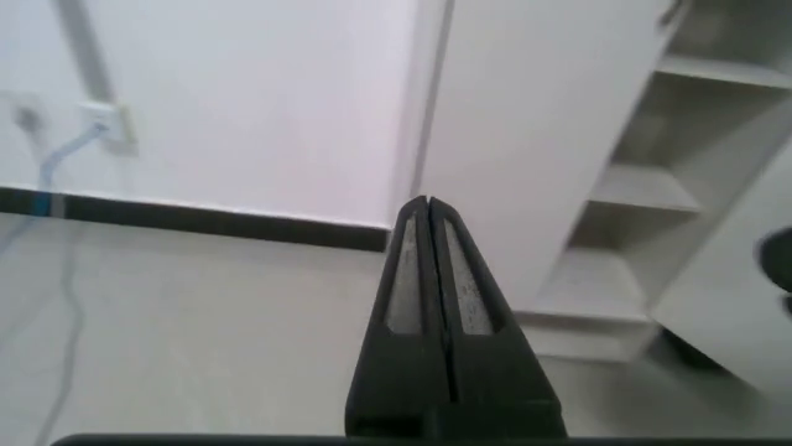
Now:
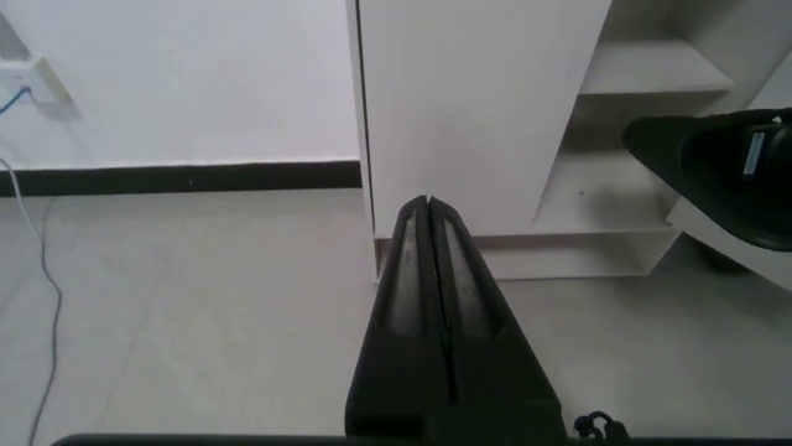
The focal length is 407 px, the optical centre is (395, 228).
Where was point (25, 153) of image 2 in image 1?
[76, 180]
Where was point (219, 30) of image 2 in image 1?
[286, 103]
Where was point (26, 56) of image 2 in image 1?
[111, 99]
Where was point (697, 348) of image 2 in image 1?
[672, 436]
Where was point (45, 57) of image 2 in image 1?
[128, 105]
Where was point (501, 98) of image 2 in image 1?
[528, 197]
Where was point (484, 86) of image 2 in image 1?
[517, 185]
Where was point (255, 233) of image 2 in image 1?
[276, 281]
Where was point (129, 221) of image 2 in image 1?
[157, 254]
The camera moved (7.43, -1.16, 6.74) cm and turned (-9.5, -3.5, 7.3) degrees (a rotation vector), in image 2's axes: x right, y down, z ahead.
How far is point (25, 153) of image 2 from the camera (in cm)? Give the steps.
In image 1: (76, 180)
Lens distortion: small
With the camera's turn undone = (76, 180) rotated by (9.5, 3.5, -7.3) degrees = (100, 153)
Parallax in x = 100 - 25 = 75 px
Pixels from centre = 100 - 395 = -295 px
Depth = (focal length × move right - pixels from centre × move ahead) / parallax = (407 × 7.43 - (-295) × 6.74) / 75 = (3024.01 - (-1988.3)) / 75 = 5012.31 / 75 = 66.8 cm
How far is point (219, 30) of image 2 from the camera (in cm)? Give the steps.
In image 1: (286, 103)
Lens distortion: small
With the camera's turn undone = (286, 103) rotated by (9.5, 3.5, -7.3) degrees = (286, 42)
Parallax in x = 286 - 219 = 67 px
Pixels from centre = 286 - 395 = -109 px
Depth = (focal length × move right - pixels from centre × move ahead) / parallax = (407 × 7.43 - (-109) × 6.74) / 67 = (3024.01 - (-734.66)) / 67 = 3758.67 / 67 = 56.1 cm
